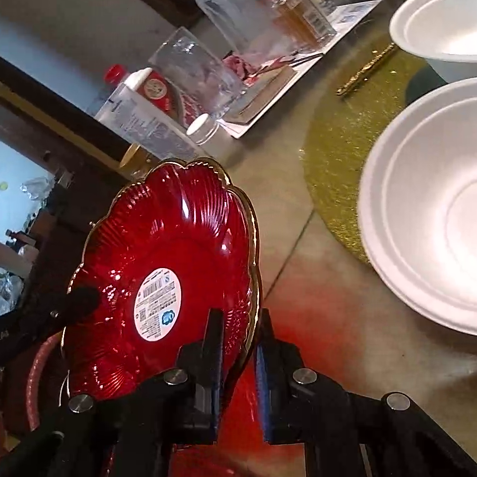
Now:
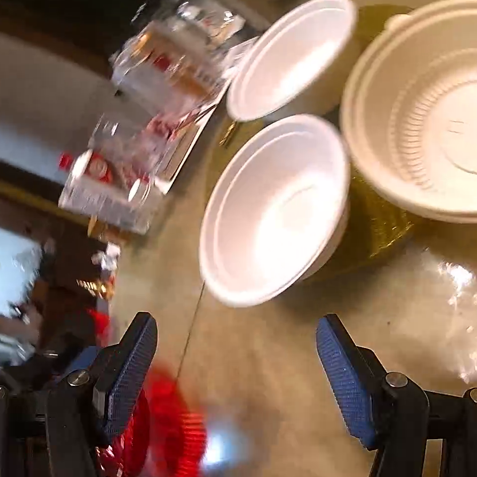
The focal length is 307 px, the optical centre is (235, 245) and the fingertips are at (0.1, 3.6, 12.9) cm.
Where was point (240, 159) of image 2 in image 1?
[430, 103]
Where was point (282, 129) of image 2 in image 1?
out of view
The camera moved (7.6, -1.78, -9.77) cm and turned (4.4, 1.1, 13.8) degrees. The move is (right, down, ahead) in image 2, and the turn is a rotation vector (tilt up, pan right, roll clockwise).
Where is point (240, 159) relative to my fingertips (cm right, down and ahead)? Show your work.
Match in image 1: (430, 103)
Lens distortion: too large to triangulate
Depth by eye ≈ 23.2 cm
Right of the camera ≈ 0.4 cm
Down from the camera ≈ -6.7 cm
From the fingertips = (right, down, depth) - fingertips = (0.4, -6.7, 23.2) - (0.1, 3.6, 12.9) = (0.3, -10.3, 10.3) cm
Would the fingertips close on that exact spot? no
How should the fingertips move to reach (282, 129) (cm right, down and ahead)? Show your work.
Match in image 1: out of view, so can't triangulate
Depth by eye ≈ 19.8 cm
Right of the camera ≈ 3.2 cm
Down from the camera ≈ -7.9 cm
From the fingertips = (right, down, depth) - fingertips = (3.2, -7.9, 19.8) - (0.1, 3.6, 12.9) = (3.1, -11.5, 6.9) cm
Would the fingertips close on that exact spot? no
